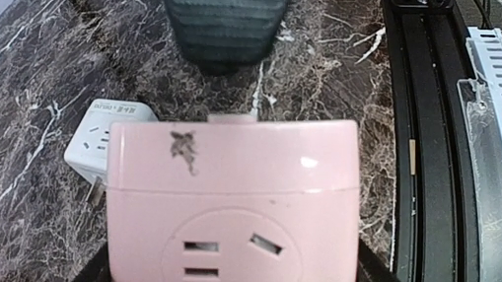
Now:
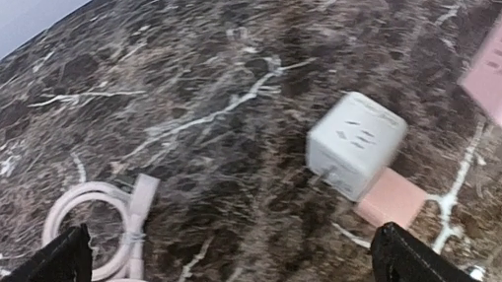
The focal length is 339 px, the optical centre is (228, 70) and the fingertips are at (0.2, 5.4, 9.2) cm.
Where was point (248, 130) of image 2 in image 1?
[44, 179]
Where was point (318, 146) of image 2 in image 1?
[74, 165]
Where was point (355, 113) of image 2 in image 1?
[96, 119]
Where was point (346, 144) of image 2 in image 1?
[94, 151]
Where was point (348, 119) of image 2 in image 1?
[90, 128]
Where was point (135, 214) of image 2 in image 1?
out of view
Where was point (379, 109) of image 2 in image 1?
[116, 105]
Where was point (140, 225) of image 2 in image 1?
out of view
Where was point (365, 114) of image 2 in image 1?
[104, 116]
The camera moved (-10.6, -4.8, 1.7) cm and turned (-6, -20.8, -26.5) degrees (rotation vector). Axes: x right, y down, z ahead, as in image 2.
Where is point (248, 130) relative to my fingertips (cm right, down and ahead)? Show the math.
Same point in image 1: (44, 179)
Lens distortion: too large to triangulate
Depth by eye ≈ 31.7 cm
Right of the camera = (x - centre x) × depth / focal length = (248 - 228) × 31.7 / 339 = 1.9 cm
Down from the camera = (y - centre y) × depth / focal length = (130 - 70) × 31.7 / 339 = 5.6 cm
Offset = (right, down, depth) - fingertips = (1.9, 5.6, 31.7) - (0.2, 5.4, 9.2) = (1.7, 0.2, 22.5) cm
Between the fingers? no
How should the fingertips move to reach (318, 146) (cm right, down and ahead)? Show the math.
Same point in image 1: (74, 165)
Lens distortion: too large to triangulate
Depth by eye ≈ 23.8 cm
Right of the camera ≈ 6.6 cm
Down from the camera ≈ 5.5 cm
Offset = (right, down, depth) - fingertips = (6.6, 5.5, 23.8) - (0.2, 5.4, 9.2) = (6.4, 0.1, 14.6) cm
Between the fingers? no
